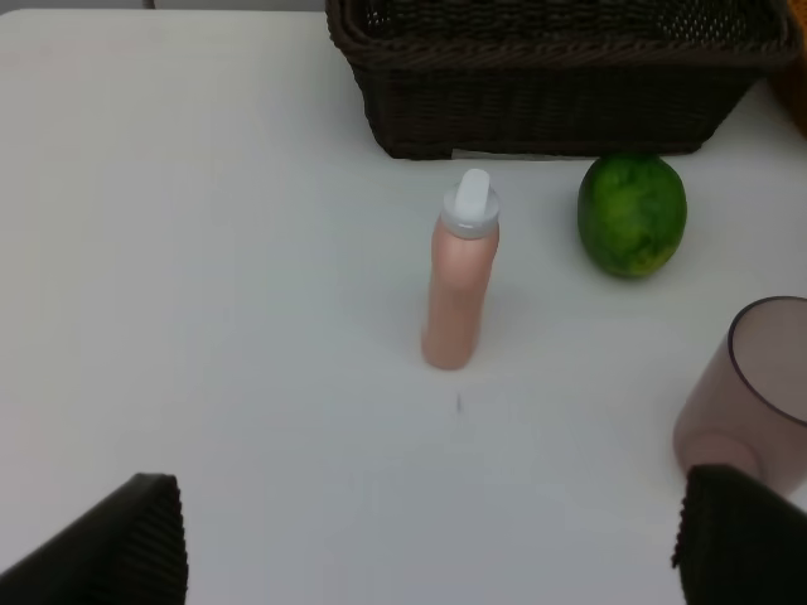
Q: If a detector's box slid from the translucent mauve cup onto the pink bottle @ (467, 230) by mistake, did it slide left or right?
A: left
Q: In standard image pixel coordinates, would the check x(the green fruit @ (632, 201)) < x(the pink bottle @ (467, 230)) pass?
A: no
